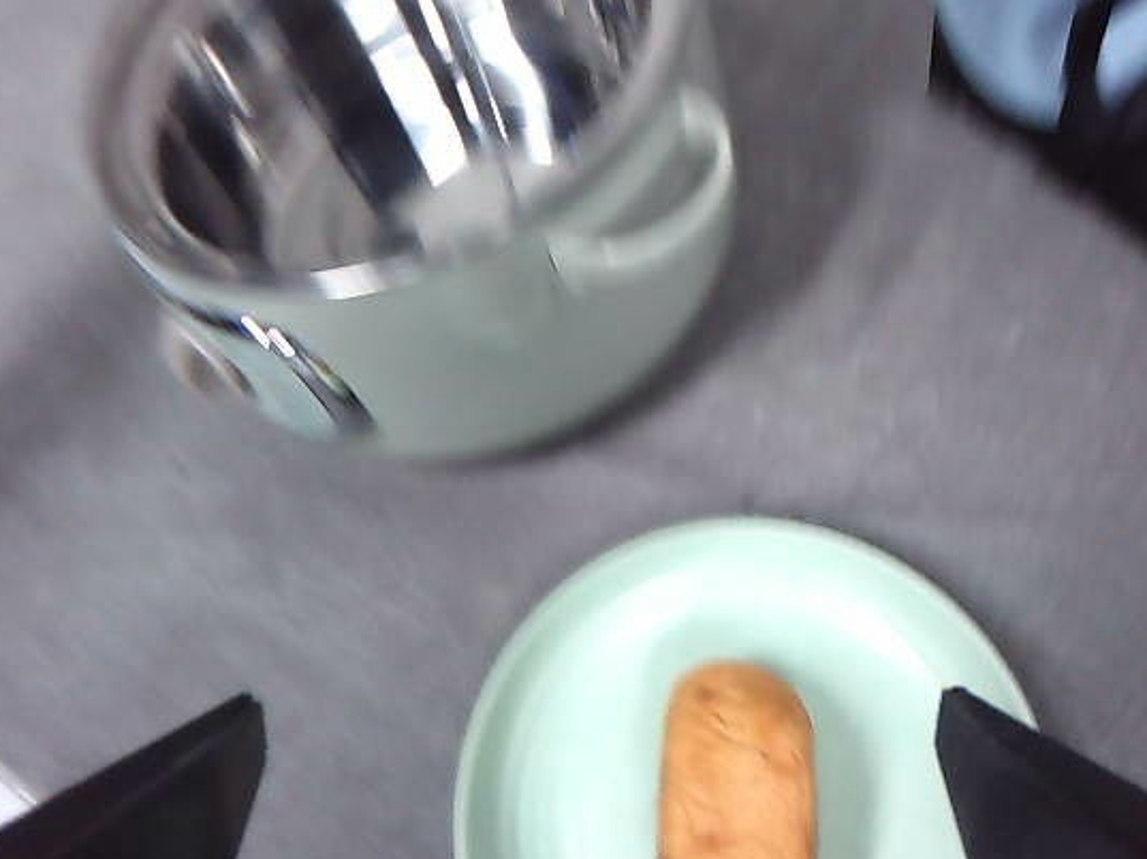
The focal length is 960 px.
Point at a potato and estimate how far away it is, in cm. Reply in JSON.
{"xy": [737, 793], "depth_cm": 30.2}
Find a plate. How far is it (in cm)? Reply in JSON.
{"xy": [556, 783], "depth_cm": 35.6}
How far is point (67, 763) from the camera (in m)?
0.417
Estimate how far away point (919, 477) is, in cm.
38.6
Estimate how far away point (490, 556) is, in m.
0.413
